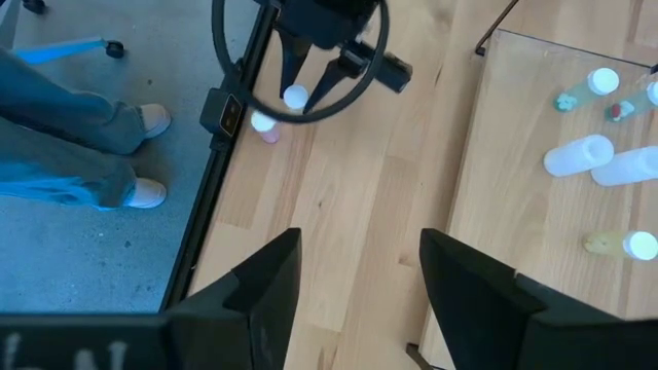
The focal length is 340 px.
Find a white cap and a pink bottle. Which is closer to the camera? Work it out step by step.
White cap: pixel (604, 77), depth ≈ 33.9 cm
Pink bottle: pixel (263, 123), depth ≈ 37.6 cm
Comparison: 33.9 < 37.6
Closer: white cap
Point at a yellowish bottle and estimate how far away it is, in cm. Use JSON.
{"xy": [633, 245], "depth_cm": 31.3}
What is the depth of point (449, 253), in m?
0.084
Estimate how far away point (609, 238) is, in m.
0.341
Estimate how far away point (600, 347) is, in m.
0.044
